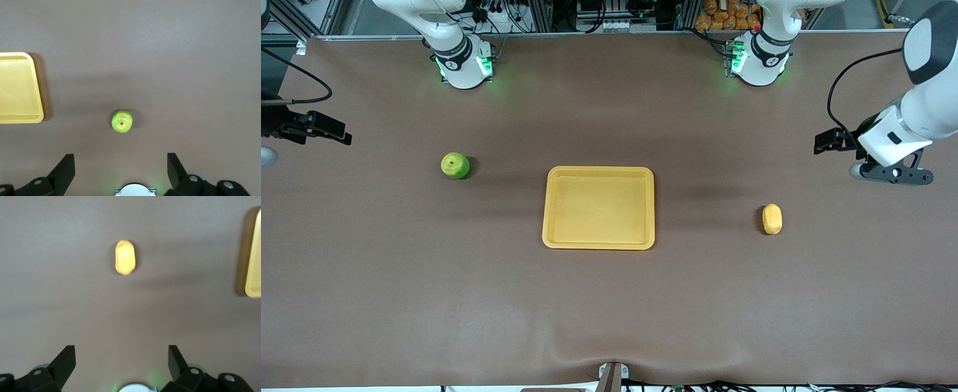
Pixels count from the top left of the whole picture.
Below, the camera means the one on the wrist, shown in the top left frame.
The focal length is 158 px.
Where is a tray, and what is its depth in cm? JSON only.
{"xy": [16, 90], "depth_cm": 59.7}
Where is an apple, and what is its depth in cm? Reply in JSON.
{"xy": [122, 121], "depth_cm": 55.2}
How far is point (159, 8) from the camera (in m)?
0.509
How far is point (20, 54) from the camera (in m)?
0.531
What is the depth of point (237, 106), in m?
0.590
